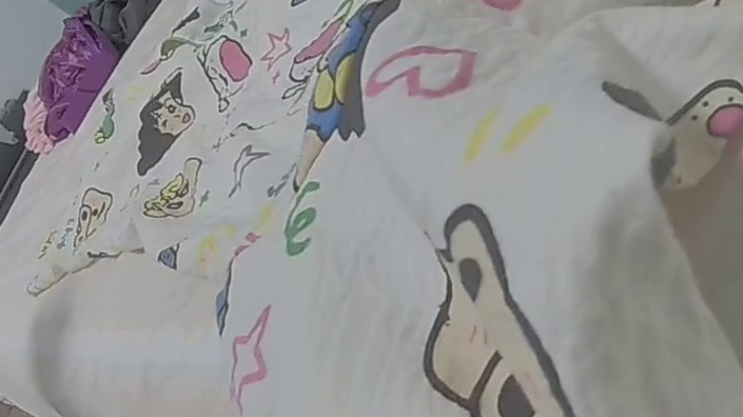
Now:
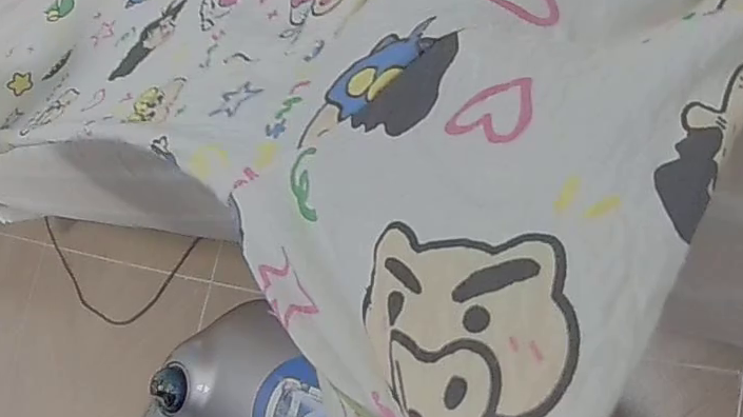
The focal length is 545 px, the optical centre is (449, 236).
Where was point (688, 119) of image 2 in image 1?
moved
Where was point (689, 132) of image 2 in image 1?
moved
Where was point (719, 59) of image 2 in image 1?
moved
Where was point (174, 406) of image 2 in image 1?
out of view
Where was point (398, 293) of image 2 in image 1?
moved
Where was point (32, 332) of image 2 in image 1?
out of view
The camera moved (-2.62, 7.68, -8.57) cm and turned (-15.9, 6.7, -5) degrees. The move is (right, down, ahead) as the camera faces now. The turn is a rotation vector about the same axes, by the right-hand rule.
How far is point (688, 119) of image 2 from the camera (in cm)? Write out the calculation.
Match in image 1: it moved, so can't triangulate
Estimated depth: about 10.0 cm
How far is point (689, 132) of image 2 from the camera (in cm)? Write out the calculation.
Match in image 1: it moved, so can't triangulate
Estimated depth: about 9.9 cm
